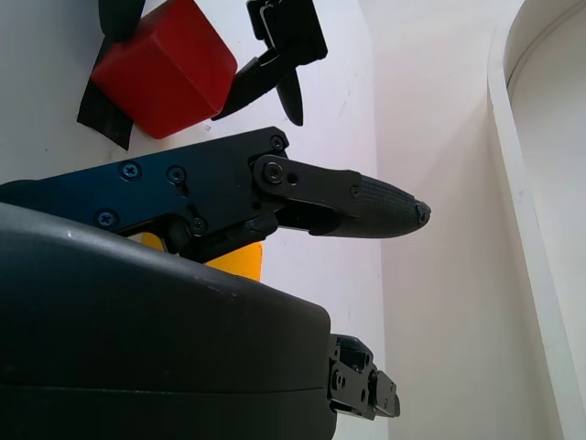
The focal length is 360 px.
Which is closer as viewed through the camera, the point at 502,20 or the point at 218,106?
the point at 218,106

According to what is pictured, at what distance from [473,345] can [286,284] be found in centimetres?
33.0

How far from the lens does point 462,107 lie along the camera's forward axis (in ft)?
2.055

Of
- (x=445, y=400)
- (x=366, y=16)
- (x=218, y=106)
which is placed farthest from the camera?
(x=366, y=16)

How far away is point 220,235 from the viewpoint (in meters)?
0.087

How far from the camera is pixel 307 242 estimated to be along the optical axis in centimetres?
36.3

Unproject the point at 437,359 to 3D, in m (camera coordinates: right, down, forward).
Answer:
(0.194, 0.197, 0.508)

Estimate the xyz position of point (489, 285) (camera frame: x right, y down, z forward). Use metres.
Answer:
(0.269, 0.092, 0.510)

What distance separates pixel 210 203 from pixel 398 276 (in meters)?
0.526

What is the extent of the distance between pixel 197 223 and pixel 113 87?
0.428ft

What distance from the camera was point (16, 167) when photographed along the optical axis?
0.461 feet

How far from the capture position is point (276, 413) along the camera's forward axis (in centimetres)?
7.5

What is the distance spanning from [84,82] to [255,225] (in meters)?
0.141

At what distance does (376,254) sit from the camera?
580 mm

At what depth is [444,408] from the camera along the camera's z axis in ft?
1.589

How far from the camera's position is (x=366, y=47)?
74.7cm

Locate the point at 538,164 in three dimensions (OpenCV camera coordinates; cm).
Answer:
(37.9, -9.0, 56.8)

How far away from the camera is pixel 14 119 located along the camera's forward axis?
0.142 meters

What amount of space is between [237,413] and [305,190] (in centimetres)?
5.5

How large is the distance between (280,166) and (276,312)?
0.122 feet

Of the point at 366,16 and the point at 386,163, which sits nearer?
the point at 386,163

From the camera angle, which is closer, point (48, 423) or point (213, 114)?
point (48, 423)

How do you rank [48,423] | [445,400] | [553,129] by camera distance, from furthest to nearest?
[553,129], [445,400], [48,423]
